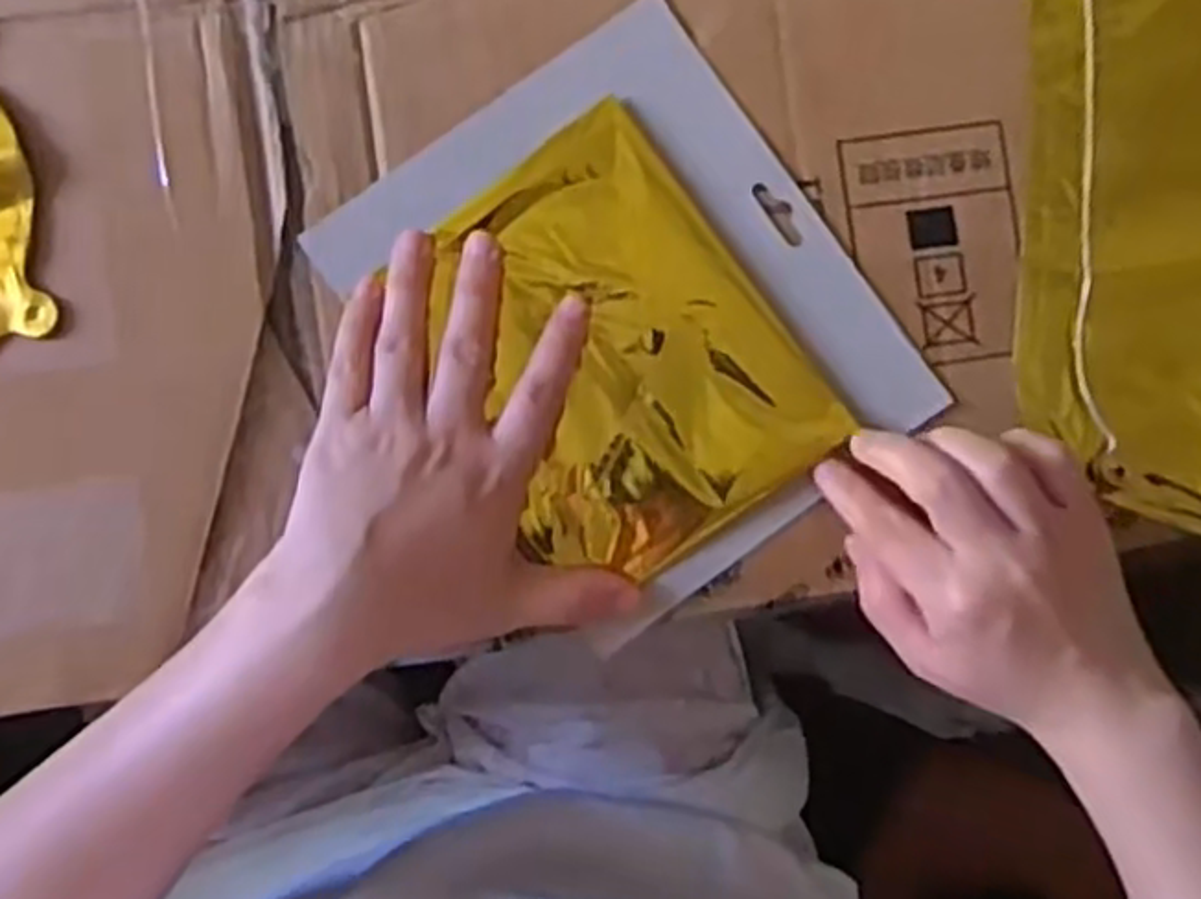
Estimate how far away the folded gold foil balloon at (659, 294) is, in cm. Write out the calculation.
Edges: (483, 191), (728, 526)
True size ≈ 15.5 cm
Size in pixels = sqrt((728 - 483)^2 + (526 - 191)^2) = 415 px
Focal length ≈ 1190 px
Distance from the camera = focal length * true size / size in pixels = 1190 * 15.5 / 415 = 44.4 cm
